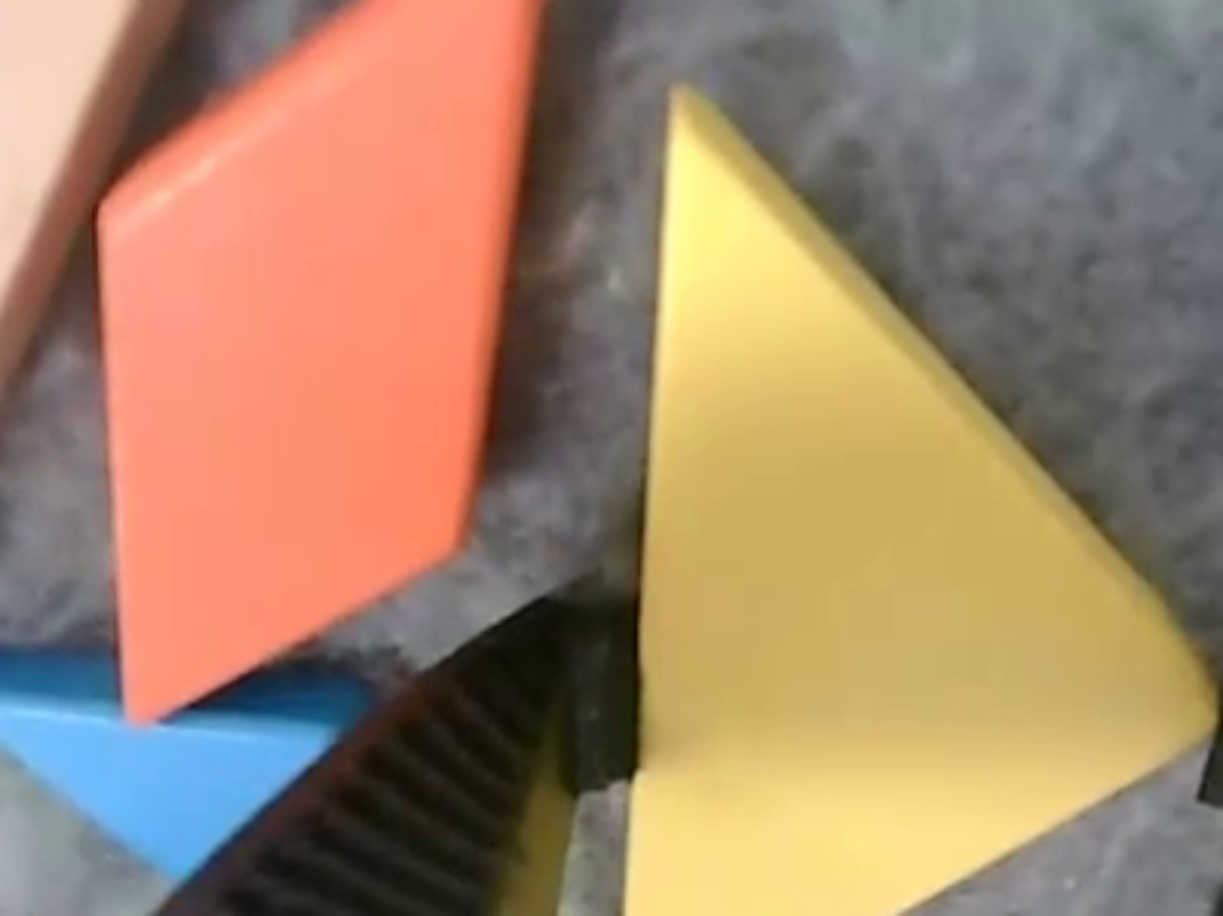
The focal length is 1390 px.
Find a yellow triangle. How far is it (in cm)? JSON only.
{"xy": [841, 583], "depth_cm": 10.9}
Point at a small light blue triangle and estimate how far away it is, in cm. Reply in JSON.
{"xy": [151, 745], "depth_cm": 12.0}
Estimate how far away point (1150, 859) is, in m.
0.132
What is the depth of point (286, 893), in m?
0.087
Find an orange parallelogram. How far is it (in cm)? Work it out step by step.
Location: (323, 317)
Endpoints: (95, 265), (502, 322)
Apparent size = √((502 − 95)² + (322 − 265)²) = 411 px
Actual size ≈ 2.7 cm
Distance = focal length × actual size / apparent size = 1390 × 2.7 / 411 = 9.1 cm
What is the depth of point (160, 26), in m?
0.092
